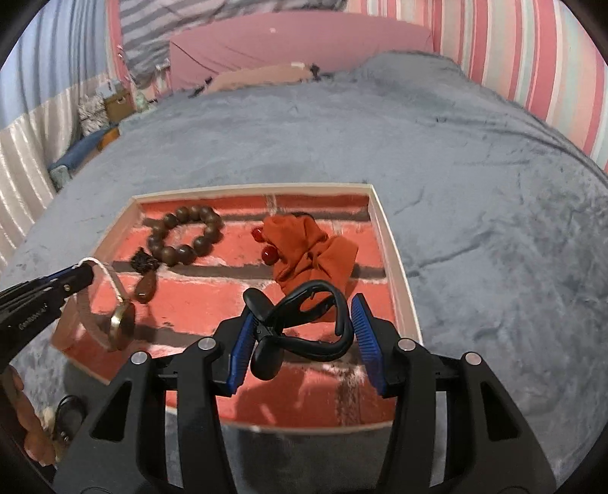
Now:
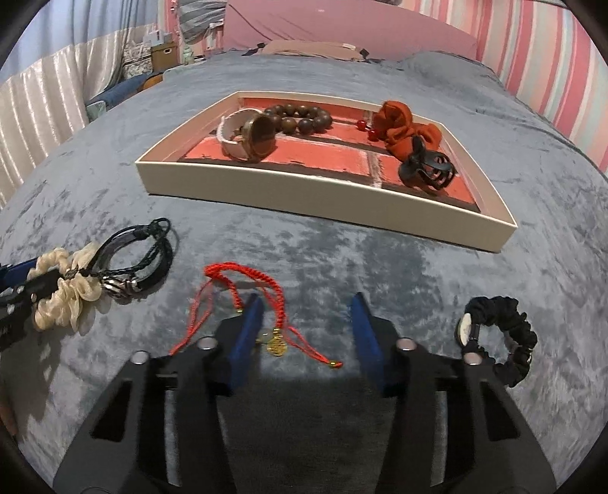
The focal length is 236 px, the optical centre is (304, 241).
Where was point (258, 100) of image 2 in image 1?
[156, 204]
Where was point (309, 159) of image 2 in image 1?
[181, 317]
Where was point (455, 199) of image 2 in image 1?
hidden
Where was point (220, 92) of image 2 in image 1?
[139, 177]
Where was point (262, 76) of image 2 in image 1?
[189, 136]
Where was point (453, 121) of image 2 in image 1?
[406, 149]
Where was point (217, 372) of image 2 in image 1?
on the gripper
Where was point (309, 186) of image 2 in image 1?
hidden
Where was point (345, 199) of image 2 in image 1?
hidden
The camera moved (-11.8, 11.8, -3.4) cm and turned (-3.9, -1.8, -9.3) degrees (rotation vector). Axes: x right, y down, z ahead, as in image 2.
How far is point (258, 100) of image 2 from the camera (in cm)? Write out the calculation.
Same point in image 1: (156, 204)
Lens distortion: too large to triangulate
Depth by eye ~ 31.7 cm
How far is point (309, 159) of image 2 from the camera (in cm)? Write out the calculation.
Same point in image 1: (181, 317)
Lens distortion: too large to triangulate
Depth by eye ~ 22.5 cm
